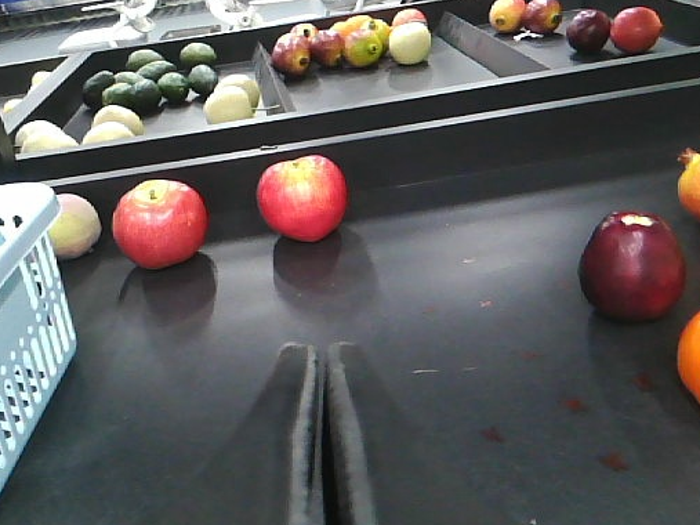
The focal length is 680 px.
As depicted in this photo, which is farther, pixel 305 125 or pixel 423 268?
pixel 305 125

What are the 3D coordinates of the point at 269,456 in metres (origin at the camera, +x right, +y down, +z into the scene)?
(-0.009, 0.023, 0.081)

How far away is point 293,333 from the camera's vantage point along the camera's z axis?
608mm

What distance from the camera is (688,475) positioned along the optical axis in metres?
0.432

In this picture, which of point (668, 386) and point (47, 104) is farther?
point (47, 104)

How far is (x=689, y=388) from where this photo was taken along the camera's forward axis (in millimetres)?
470

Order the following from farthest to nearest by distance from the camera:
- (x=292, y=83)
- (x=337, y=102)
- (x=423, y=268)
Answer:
(x=292, y=83), (x=337, y=102), (x=423, y=268)

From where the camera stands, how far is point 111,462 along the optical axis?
49.4 cm

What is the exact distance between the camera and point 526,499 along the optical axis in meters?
0.429

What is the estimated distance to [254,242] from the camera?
77.7 centimetres

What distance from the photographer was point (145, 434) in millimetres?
516

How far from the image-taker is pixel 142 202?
70.7 cm

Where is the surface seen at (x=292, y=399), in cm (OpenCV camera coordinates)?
(-0.8, 1.9, 9.6)

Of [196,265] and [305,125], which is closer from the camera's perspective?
[196,265]

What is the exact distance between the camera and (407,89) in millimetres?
1233

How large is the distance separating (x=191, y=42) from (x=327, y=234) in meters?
0.966

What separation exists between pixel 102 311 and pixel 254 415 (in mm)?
633

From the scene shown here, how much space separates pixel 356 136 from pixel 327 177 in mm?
126

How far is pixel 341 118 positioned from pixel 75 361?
0.491 metres

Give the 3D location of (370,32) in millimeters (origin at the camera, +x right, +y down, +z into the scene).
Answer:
(42, -471, 1382)

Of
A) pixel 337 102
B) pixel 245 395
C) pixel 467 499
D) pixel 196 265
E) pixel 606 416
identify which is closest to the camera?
pixel 467 499

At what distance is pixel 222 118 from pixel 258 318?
1.669 feet
